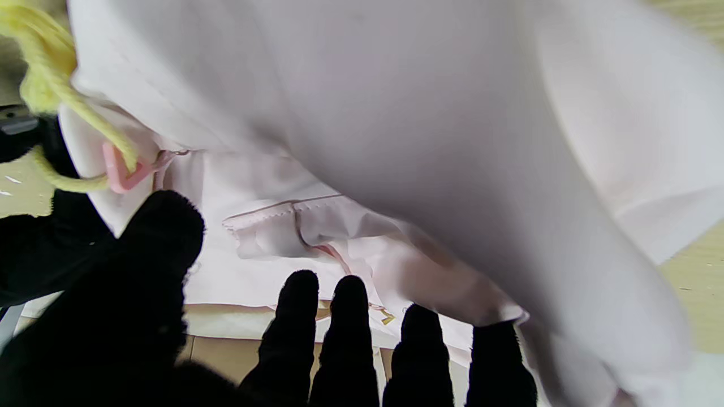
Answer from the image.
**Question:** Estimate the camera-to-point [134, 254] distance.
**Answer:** 6.5 cm.

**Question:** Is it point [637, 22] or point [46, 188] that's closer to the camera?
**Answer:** Point [637, 22].

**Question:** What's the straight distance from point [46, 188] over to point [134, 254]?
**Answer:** 39.2 cm.

